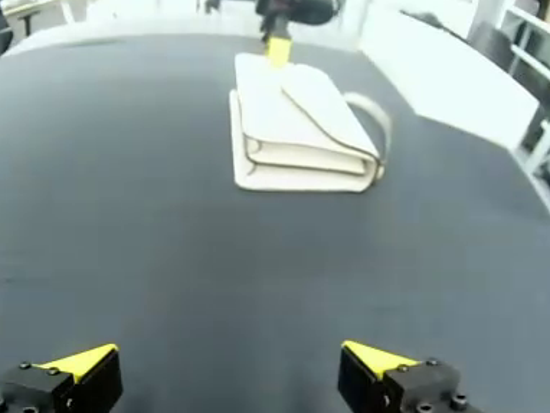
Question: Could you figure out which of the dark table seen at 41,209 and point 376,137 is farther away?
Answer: I think point 376,137.

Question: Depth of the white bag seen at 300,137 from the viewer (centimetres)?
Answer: Maybe 25.9 centimetres.

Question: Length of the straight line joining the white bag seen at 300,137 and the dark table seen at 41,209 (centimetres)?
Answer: I'd say 24.5 centimetres.

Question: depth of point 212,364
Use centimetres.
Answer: It's about 17.2 centimetres away.

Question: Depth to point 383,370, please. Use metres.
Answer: Its depth is about 0.085 metres.

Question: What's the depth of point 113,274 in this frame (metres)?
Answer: It's about 0.199 metres away.

